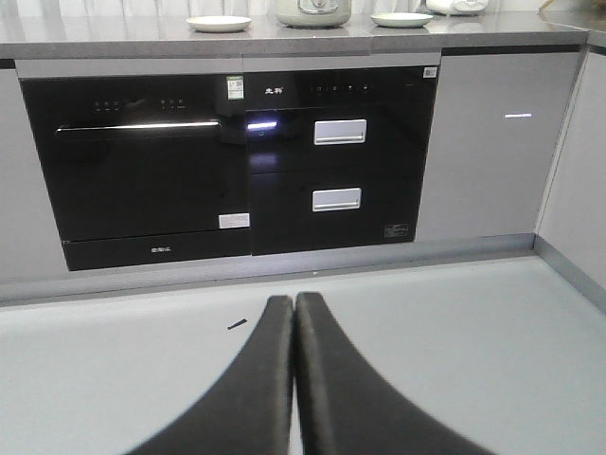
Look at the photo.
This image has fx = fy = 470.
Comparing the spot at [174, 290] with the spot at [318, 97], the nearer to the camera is the spot at [318, 97].
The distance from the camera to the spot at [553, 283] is 1.6 m.
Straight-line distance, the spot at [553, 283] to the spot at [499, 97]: 0.7 m.
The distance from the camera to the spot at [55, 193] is 1.4 m.
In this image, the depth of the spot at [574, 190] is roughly 1.5 m.
